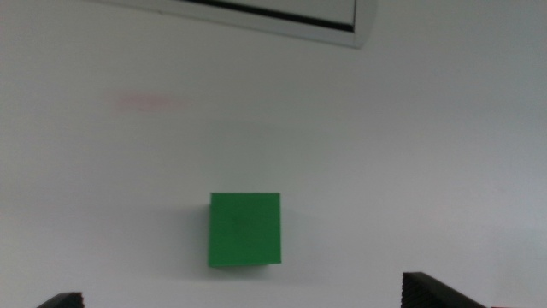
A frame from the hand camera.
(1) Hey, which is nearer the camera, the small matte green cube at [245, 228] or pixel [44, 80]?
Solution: small matte green cube at [245, 228]
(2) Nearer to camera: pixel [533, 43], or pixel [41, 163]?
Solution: pixel [41, 163]
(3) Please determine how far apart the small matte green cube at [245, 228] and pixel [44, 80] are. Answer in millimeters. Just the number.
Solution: 220
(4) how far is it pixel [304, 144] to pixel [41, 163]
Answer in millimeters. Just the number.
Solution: 212
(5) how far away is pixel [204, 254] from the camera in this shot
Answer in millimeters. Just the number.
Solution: 303
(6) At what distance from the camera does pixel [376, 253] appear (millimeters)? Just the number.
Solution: 320
